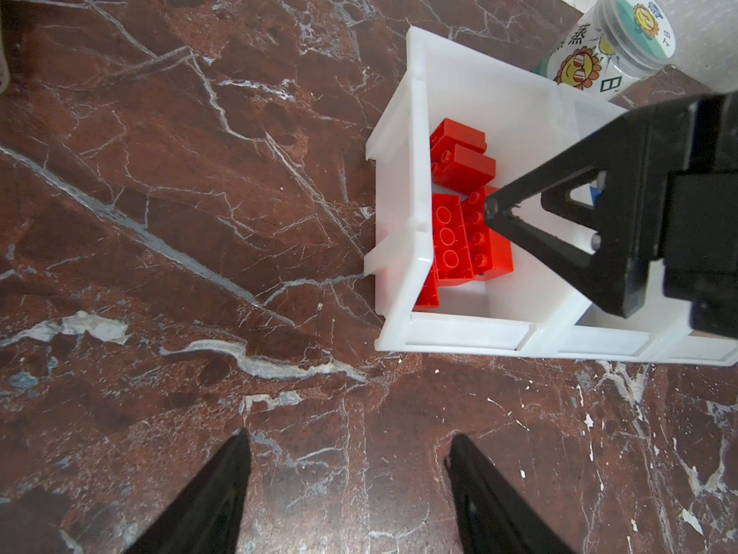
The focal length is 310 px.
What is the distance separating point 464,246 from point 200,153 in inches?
7.72

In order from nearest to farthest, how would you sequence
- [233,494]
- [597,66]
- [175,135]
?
[233,494] < [175,135] < [597,66]

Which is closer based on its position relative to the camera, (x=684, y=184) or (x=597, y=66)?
(x=684, y=184)

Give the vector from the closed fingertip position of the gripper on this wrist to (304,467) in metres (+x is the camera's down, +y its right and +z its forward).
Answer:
(0.058, -0.033, 0.093)

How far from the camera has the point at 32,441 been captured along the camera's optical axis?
0.143 metres

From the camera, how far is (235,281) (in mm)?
196

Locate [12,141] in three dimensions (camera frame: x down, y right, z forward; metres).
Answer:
(-0.073, -0.206, 0.166)

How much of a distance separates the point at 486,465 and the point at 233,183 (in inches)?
8.13

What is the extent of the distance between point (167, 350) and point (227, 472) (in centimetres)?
12.7

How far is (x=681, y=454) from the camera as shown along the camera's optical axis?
31.1 cm

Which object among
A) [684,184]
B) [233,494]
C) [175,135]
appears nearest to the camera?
[233,494]

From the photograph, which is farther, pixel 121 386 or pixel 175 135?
pixel 175 135

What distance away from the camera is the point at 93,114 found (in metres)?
0.185

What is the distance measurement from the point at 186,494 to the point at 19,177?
20.9cm

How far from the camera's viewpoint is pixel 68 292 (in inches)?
6.35

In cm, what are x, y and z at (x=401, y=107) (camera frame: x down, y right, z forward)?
(-9.8, 2.0, 19.4)

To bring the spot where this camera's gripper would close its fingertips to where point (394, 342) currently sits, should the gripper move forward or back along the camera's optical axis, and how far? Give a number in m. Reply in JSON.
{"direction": "forward", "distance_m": 0.098}

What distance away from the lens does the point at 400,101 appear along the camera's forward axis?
0.638ft

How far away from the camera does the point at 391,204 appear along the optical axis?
0.210 meters

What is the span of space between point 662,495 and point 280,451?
0.335m

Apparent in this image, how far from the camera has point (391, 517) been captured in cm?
20.0

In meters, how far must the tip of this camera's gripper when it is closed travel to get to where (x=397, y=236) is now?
0.112

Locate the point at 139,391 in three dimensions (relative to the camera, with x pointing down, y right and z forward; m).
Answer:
(0.059, -0.127, 0.164)

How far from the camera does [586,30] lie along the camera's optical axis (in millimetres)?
304

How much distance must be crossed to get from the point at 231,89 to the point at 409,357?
226mm

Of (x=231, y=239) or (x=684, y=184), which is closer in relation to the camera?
(x=684, y=184)

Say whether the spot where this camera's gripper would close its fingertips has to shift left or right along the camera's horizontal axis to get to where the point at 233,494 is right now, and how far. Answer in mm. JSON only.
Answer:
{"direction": "left", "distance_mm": 29}
